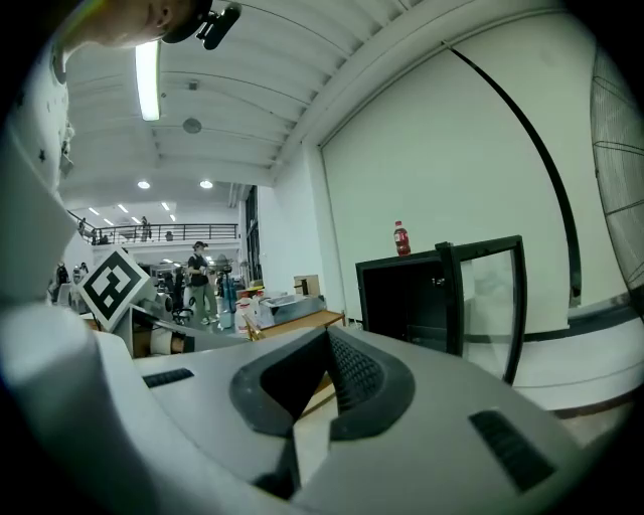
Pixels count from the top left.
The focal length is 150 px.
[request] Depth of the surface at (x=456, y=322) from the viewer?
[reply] 1.0 ft.
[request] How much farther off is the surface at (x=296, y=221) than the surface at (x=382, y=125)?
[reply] 2.7 ft.
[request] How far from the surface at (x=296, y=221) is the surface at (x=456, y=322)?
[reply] 5.9 ft.
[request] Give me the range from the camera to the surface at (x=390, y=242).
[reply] 3.6 ft.
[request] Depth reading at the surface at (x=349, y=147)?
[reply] 4.4 ft.
